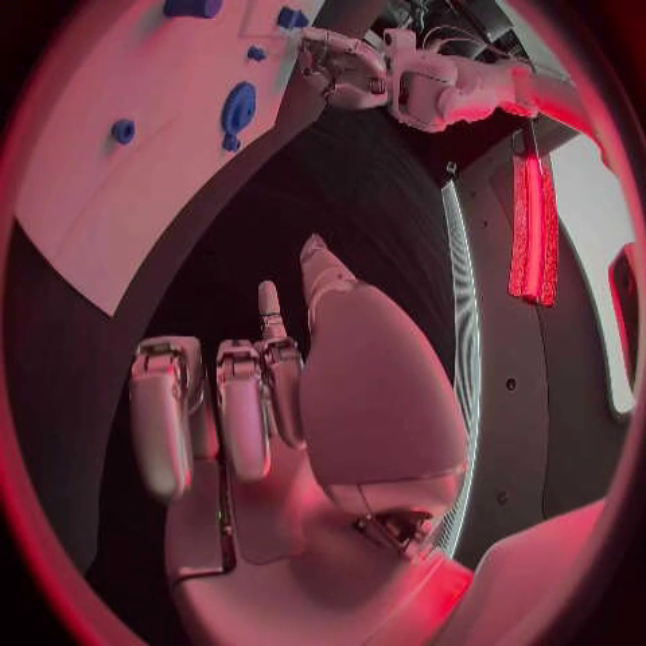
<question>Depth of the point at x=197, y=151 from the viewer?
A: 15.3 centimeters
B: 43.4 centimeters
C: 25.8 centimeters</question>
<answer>A</answer>
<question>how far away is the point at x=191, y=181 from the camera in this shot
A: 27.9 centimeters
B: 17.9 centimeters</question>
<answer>B</answer>
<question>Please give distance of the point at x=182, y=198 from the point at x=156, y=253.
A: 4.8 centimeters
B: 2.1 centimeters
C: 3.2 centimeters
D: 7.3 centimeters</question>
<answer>D</answer>
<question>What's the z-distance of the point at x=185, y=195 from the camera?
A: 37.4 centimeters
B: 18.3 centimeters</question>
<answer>B</answer>
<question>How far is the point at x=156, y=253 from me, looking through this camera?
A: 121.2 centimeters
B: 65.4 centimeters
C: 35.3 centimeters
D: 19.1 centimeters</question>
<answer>D</answer>
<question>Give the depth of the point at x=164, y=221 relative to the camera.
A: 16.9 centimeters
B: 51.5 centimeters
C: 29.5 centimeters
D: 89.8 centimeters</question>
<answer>A</answer>
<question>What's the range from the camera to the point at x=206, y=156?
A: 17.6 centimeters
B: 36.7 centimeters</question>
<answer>A</answer>
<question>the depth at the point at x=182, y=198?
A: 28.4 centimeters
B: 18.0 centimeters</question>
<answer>B</answer>
